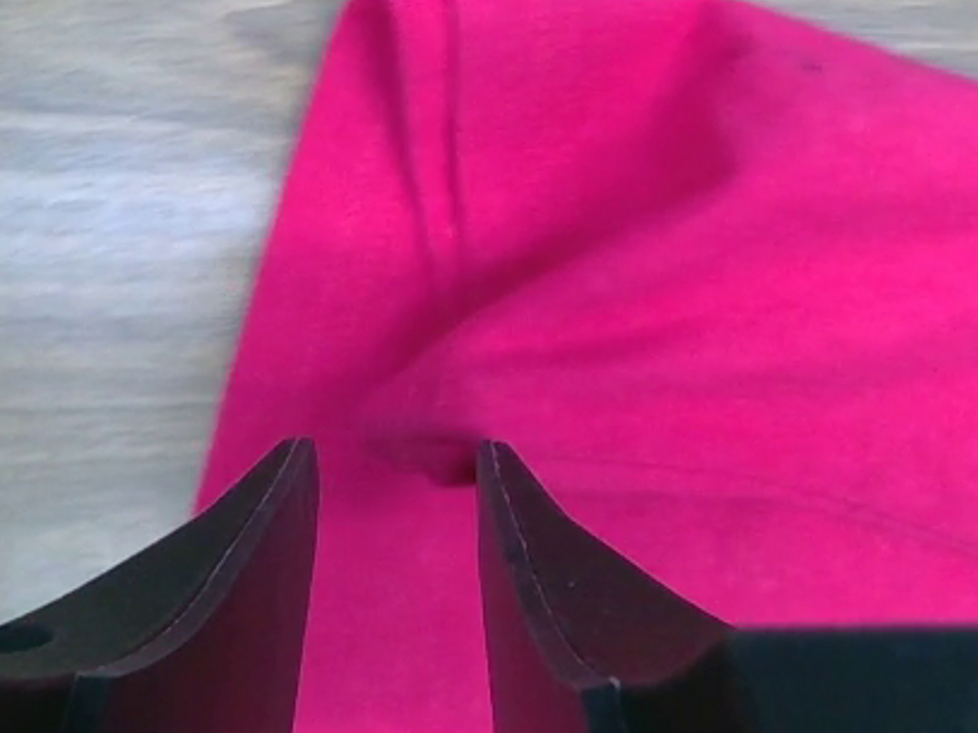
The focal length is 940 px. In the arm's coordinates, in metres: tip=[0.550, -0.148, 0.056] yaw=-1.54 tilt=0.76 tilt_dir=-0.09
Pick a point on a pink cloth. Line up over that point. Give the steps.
Pink cloth: at (825, 316)
Spot straight below the gripper: (383, 428)
Error right in the picture ≈ 0.082 m
Error up in the picture ≈ 0.021 m
Picture right, in the arm's axes = (cos(yaw), sin(yaw)) = (cos(-1.54), sin(-1.54)) = (0.031, -1.000)
Picture up, in the arm's axes = (-sin(yaw), cos(yaw)) = (1.000, 0.031)
Move = error right * picture right + error up * picture up = 0.082 * (0.031, -1.000) + 0.021 * (1.000, 0.031) = (0.024, -0.081) m
Goal = tip + move = (0.550, -0.148) + (0.024, -0.081) = (0.574, -0.229) m
Length of the move = sqrt(0.024^2 + (-0.081)^2) = 0.084 m
Lined up before the move (within 0.02 m)? 0.084 >= 0.02, so no
